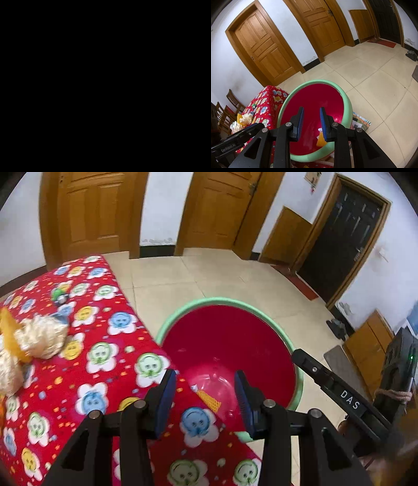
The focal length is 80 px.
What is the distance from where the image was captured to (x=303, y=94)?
0.982 ft

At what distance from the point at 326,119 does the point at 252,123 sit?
30.5cm

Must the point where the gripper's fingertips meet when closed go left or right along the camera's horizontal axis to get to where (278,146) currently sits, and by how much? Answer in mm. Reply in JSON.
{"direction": "left", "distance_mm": 28}

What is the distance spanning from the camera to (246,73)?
49.68 inches

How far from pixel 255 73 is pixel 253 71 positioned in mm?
77

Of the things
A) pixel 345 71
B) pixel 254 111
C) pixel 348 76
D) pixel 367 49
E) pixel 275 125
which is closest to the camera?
pixel 275 125

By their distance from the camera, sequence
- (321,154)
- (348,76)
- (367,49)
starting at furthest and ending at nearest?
(367,49), (348,76), (321,154)

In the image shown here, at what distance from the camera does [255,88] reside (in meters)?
1.519

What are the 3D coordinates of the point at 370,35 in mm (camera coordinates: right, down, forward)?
(1524, -1391, 1351)

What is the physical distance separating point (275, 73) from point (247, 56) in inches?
31.27

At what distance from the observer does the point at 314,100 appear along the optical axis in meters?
0.313

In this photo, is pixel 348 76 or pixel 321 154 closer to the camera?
pixel 321 154

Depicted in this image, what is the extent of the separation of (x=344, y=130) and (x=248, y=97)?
2270mm

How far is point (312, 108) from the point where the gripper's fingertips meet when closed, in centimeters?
20.6

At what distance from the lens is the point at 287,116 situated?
28.1 cm

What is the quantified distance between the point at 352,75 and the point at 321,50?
103.2 centimetres

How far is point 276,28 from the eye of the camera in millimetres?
990

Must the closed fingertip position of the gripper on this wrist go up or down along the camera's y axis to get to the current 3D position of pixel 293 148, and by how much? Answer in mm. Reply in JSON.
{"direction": "down", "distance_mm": 134}

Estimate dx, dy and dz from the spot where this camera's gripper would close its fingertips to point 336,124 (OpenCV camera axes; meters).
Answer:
(0.025, 0.002, -0.053)

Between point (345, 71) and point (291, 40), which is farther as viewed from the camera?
point (291, 40)

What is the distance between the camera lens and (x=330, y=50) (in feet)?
5.592

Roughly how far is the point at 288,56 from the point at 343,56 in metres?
1.095

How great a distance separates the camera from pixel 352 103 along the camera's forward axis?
687mm

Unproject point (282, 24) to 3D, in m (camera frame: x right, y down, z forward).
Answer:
(-0.518, -1.102, 0.978)

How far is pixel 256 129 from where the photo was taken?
108 millimetres

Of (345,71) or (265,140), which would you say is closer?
(265,140)

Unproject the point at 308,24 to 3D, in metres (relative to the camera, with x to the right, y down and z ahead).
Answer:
(-0.080, -1.302, 1.246)
